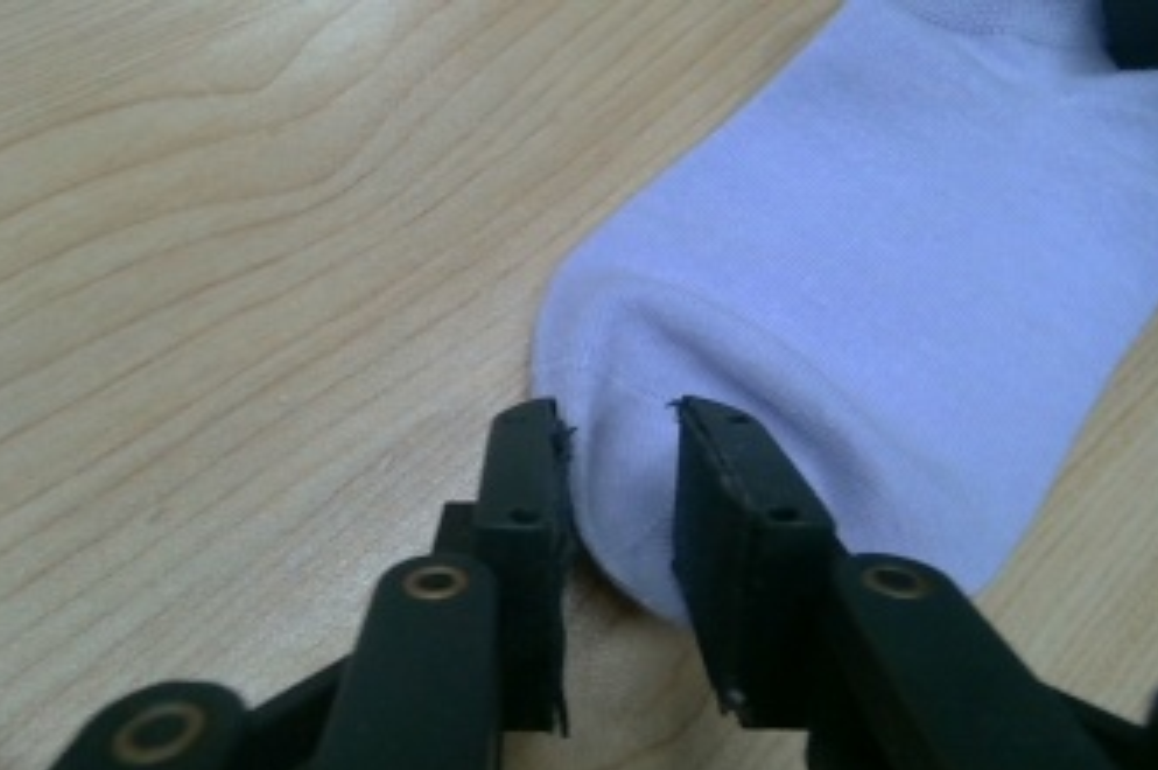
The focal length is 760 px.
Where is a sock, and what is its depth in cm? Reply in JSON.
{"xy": [886, 274], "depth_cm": 13.4}
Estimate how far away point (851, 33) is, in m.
0.150
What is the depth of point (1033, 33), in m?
0.159
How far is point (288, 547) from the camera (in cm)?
10.7
